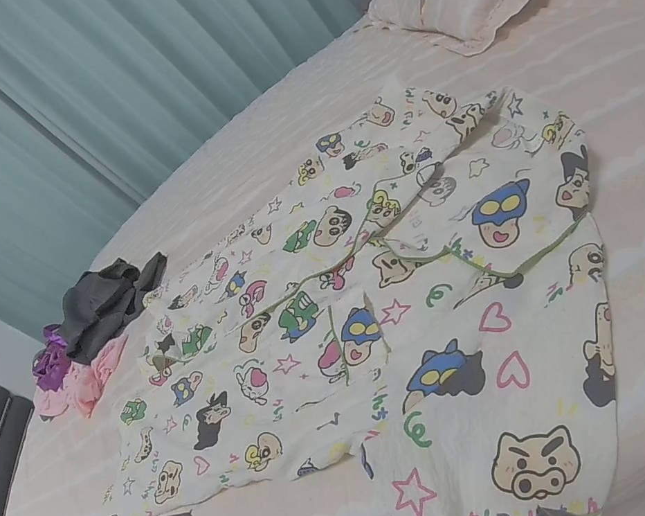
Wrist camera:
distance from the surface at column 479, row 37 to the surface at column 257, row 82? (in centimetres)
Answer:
129.7 centimetres
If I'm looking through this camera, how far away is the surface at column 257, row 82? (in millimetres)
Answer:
1617 millimetres
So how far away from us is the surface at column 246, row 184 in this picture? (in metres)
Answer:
0.702 metres
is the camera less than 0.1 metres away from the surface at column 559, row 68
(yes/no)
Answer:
no
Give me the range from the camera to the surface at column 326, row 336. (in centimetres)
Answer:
30.4 centimetres
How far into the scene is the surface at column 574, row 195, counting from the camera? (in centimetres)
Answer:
21.8 centimetres
